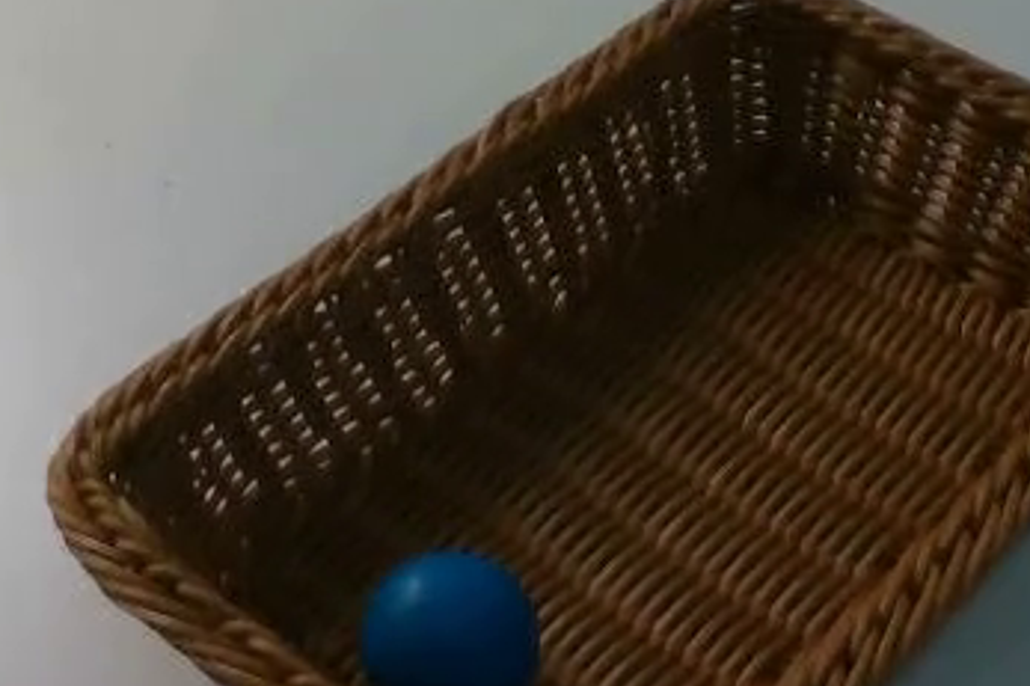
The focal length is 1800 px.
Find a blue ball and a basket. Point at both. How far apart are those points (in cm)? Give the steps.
Blue ball: at (449, 628), depth ~ 43.3 cm
Basket: at (746, 337), depth ~ 55.4 cm
Offset in the image plane ~ 10.9 cm
Depth offset = 55.4 - 43.3 = 12.1 cm
Straight-line distance = sqrt(offset in the image plane**2 + depth offset**2) = sqrt(10.9**2 + 12.1**2) = 16.3 cm
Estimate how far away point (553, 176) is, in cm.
54.5
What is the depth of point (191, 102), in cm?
64.7
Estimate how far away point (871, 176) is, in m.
0.581
